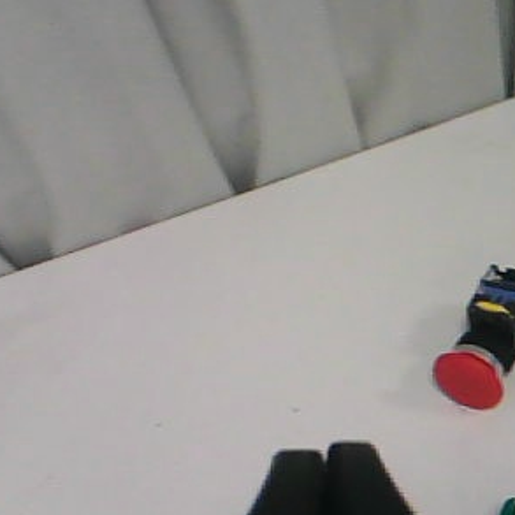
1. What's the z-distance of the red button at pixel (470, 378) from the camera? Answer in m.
Roughly 0.440 metres from the viewpoint.
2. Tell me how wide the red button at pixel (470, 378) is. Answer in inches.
About 1.4 inches across.
